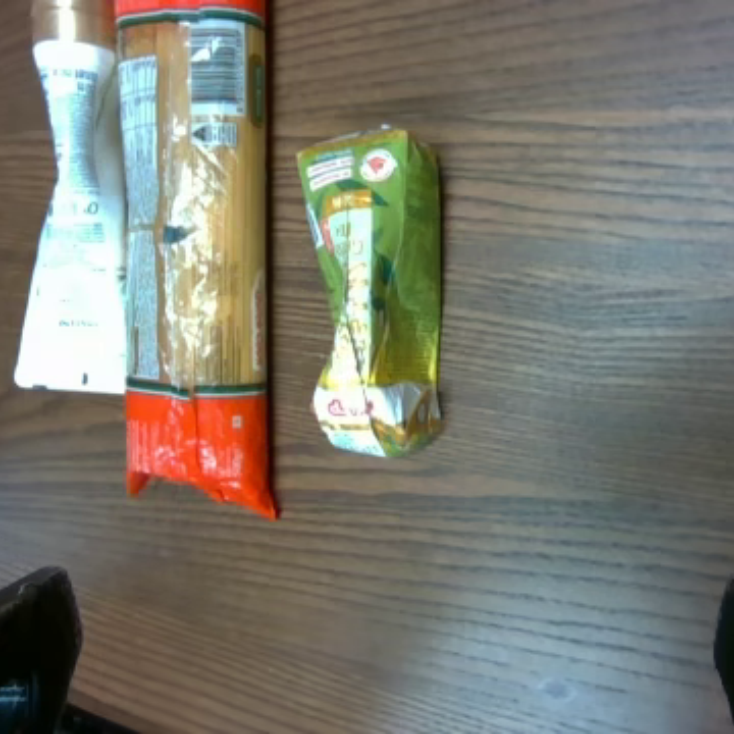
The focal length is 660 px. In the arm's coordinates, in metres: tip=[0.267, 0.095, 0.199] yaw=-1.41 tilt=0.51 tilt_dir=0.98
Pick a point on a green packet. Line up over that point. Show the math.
Green packet: pixel (370, 172)
Going straight down, the gripper lands at: (577, 405)
Error right in the picture ~ -0.080 m
Error up in the picture ~ 0.098 m
Picture right, in the arm's axes = (cos(yaw), sin(yaw)) = (cos(-1.41), sin(-1.41)) = (0.160, -0.987)
Picture up, in the arm's axes = (-sin(yaw), cos(yaw)) = (0.987, 0.160)
Move = error right * picture right + error up * picture up = -0.080 * (0.160, -0.987) + 0.098 * (0.987, 0.160) = (0.084, 0.095) m
New position = tip + move = (0.267, 0.095) + (0.084, 0.095) = (0.351, 0.190) m
Length of the move = sqrt(0.084**2 + 0.095**2) = 0.127 m
Lined up before moving (within 0.02 m)? 0.127 >= 0.02, so no
